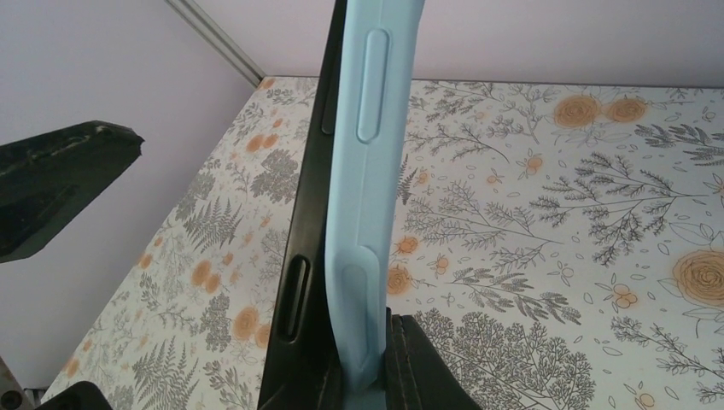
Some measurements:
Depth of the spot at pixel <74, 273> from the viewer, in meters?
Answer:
That's 0.658 m.
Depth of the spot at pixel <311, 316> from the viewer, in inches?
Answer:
Somewhere near 2.8 in.
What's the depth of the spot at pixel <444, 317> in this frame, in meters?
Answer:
That's 0.327 m.
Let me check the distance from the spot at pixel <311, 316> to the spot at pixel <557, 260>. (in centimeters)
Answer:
28.5 cm or so.
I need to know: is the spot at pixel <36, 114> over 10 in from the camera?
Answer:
Yes
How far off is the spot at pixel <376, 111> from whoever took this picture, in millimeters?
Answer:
I'd estimate 61 mm.
